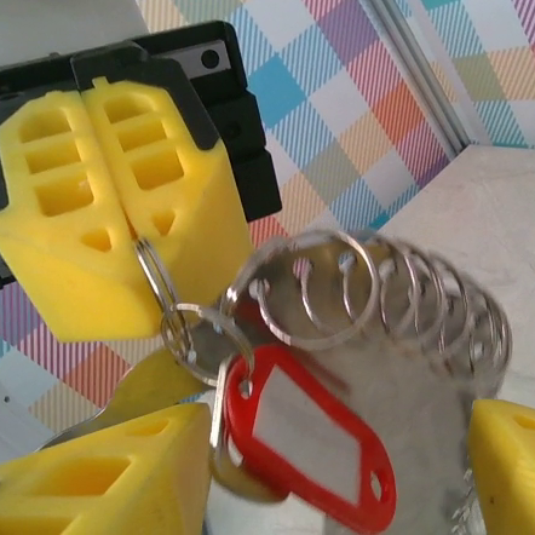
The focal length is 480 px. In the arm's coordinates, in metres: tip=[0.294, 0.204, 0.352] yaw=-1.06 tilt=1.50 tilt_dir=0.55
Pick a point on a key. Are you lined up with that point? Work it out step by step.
Key: pixel (236, 479)
Where the gripper would land if lowered vertically: below the image
Offset right in the image ≈ -0.019 m
Offset up in the image ≈ -0.008 m, ignoring height (the point only appears above the landing spot because of the viewpoint)
Image right, in the arm's axes = (cos(yaw), sin(yaw)) = (cos(-1.06), sin(-1.06)) = (0.489, -0.872)
Image up, in the arm's axes = (-sin(yaw), cos(yaw)) = (0.872, 0.489)
Move = offset right * image right + offset up * image up = -0.019 * (0.489, -0.872) + (-0.008) * (0.872, 0.489) = (-0.016, 0.013) m
New position = tip + move = (0.294, 0.204) + (-0.016, 0.013) = (0.278, 0.217) m
Length of the move = sqrt((-0.016)^2 + 0.013^2) = 0.021 m
Lined up (within 0.02 m)? 0.021 >= 0.02, so no
